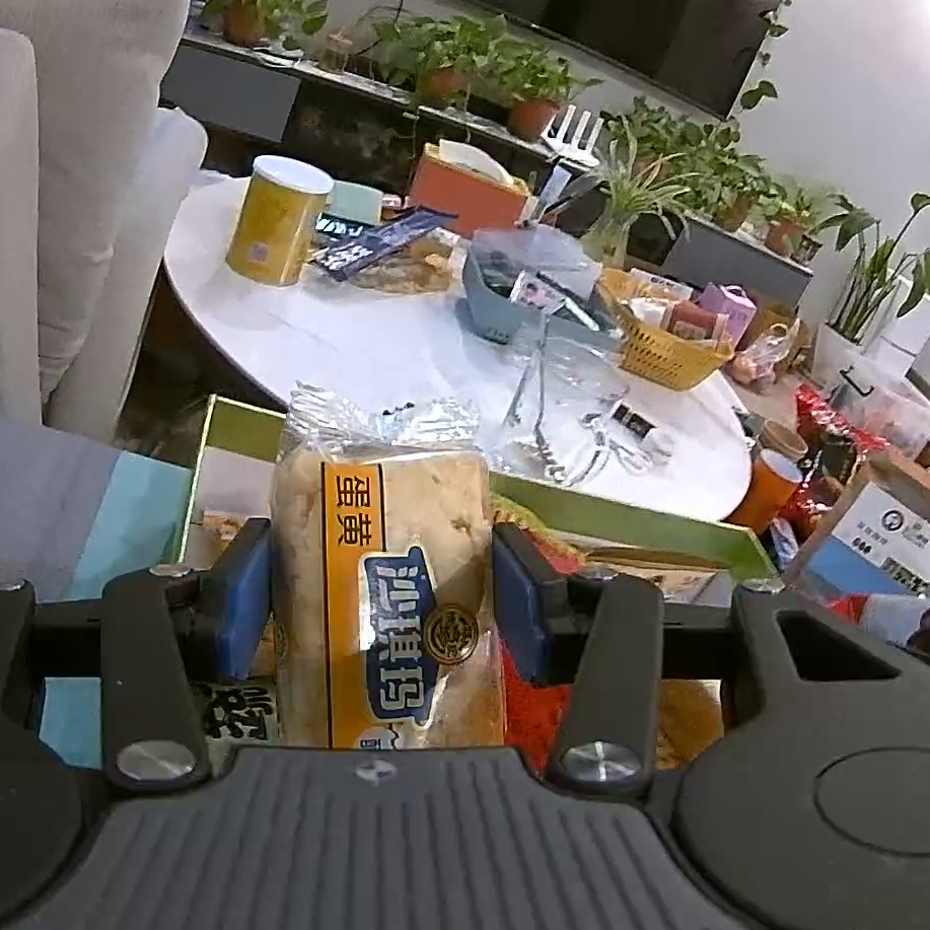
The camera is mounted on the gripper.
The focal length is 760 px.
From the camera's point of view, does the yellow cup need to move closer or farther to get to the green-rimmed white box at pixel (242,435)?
Closer.
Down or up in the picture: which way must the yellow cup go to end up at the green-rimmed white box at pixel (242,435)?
Down.
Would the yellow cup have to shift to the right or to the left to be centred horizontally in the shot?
Right.
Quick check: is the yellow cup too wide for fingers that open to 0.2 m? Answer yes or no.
No.
